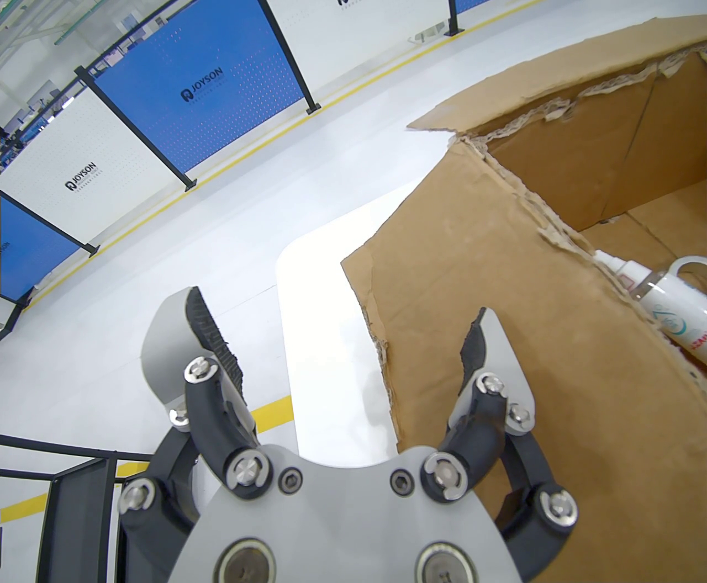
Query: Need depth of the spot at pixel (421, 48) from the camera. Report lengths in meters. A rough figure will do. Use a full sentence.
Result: The estimated depth of the spot at pixel (421, 48) from the camera is 2.31 meters.
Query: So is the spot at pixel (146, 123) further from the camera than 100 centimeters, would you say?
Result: Yes
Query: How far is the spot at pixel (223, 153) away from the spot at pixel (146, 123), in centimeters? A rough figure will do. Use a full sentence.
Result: The real-world distance between the spot at pixel (223, 153) and the spot at pixel (146, 123) is approximately 66 centimeters.
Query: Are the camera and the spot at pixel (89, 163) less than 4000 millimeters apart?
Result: Yes
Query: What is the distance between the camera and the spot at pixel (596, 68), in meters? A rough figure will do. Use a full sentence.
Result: Relative to the camera, the spot at pixel (596, 68) sits at a depth of 0.15 meters.
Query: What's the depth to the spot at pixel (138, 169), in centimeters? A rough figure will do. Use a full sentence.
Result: The spot at pixel (138, 169) is at a depth of 241 centimeters.
